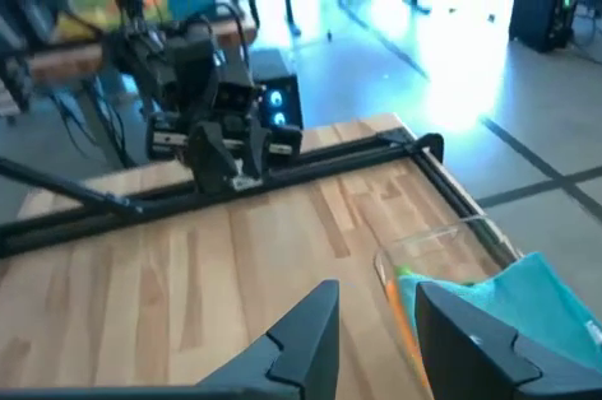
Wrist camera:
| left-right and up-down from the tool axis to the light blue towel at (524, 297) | right 177 mm / down 168 mm |
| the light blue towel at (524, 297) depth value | 441 mm |
